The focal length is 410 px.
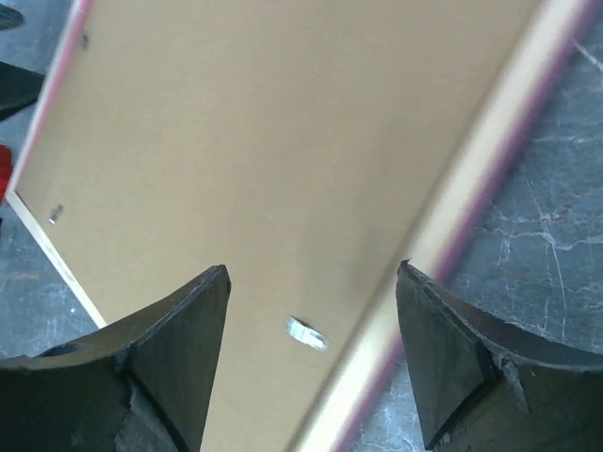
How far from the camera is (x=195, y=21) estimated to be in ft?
0.945

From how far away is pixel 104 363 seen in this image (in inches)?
2.54

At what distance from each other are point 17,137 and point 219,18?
36.4cm

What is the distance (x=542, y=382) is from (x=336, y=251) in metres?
0.164

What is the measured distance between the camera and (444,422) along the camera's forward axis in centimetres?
9.4

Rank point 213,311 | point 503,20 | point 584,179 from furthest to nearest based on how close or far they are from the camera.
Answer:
point 503,20 → point 584,179 → point 213,311

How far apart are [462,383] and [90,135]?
367 millimetres

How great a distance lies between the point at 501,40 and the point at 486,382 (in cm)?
16.9

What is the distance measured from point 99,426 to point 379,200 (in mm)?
166

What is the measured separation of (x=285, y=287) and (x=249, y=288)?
26mm

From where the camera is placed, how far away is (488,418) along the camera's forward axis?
0.070m

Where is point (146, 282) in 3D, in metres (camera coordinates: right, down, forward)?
(-0.112, 0.040, 0.297)

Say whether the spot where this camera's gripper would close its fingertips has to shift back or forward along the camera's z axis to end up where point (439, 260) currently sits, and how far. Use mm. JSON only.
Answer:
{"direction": "forward", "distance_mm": 39}

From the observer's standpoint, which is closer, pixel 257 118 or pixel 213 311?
pixel 213 311

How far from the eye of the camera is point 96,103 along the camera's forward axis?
1.180 feet

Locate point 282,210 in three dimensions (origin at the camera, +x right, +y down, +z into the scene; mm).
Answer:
(-11, -9, 236)

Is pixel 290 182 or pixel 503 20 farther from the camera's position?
pixel 290 182

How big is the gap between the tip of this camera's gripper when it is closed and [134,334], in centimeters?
7.6

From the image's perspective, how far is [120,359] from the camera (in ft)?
0.228

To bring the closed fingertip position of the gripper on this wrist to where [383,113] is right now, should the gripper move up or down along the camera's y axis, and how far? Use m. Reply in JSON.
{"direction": "up", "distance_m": 0.076}

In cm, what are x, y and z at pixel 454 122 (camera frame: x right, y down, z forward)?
(7.3, -4.9, 19.1)

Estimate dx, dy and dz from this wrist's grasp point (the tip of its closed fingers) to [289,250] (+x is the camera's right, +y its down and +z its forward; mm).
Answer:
(-10, -4, 82)

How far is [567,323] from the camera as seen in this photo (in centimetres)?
15.6

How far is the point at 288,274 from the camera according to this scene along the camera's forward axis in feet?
0.754

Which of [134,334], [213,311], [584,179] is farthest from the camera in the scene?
[584,179]

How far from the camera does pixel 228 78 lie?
262 mm

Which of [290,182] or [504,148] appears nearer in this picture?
[504,148]
